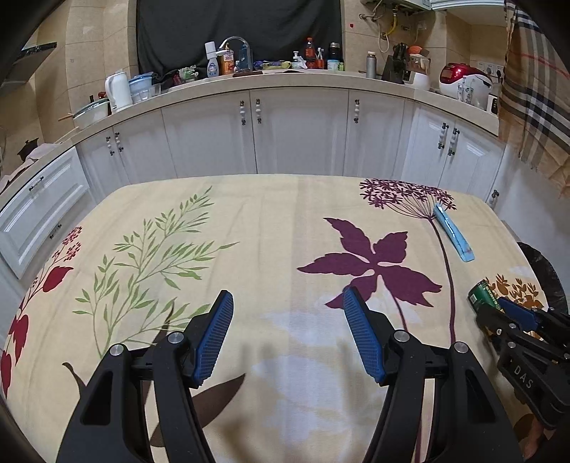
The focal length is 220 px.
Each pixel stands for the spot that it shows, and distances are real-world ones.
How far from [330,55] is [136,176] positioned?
145.9cm

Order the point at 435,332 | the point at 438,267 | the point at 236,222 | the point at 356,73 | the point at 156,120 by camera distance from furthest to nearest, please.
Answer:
the point at 356,73 > the point at 156,120 > the point at 236,222 > the point at 438,267 > the point at 435,332

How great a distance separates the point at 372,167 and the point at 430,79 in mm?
705

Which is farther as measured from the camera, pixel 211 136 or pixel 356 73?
pixel 356 73

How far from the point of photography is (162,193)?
1.060 feet

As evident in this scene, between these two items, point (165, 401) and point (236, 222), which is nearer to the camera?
point (165, 401)

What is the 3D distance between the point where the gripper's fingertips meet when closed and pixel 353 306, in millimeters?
43

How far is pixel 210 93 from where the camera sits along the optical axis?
0.752m

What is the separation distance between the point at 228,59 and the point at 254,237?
4.889 feet

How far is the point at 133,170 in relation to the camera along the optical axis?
3.134 feet

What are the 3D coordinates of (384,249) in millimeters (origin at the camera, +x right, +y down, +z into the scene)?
(100, 11, 212)

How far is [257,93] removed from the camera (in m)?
0.789

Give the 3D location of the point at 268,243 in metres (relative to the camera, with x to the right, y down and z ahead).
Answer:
(-0.020, 0.005, 0.223)

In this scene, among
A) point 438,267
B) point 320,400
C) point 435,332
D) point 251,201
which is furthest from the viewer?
point 251,201

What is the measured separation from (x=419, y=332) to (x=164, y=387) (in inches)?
6.83

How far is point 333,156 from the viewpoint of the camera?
1.015m

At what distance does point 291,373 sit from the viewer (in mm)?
128

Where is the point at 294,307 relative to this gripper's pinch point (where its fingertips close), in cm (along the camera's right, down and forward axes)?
(0.5, 2.0, 3.7)

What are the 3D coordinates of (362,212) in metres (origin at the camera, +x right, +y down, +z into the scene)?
(0.093, -0.033, 0.259)

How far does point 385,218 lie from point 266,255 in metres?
0.152

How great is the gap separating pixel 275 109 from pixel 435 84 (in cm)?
96.2

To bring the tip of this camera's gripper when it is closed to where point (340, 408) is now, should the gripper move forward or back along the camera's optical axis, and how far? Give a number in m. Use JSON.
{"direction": "back", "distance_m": 0.024}

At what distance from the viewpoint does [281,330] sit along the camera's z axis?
0.153 metres

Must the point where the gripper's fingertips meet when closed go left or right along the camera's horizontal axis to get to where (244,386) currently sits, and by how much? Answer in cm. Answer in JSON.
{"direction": "left", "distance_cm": 2.9}

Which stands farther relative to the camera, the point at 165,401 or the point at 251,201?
the point at 251,201

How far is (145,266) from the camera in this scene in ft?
0.655

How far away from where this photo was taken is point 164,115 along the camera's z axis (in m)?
0.797
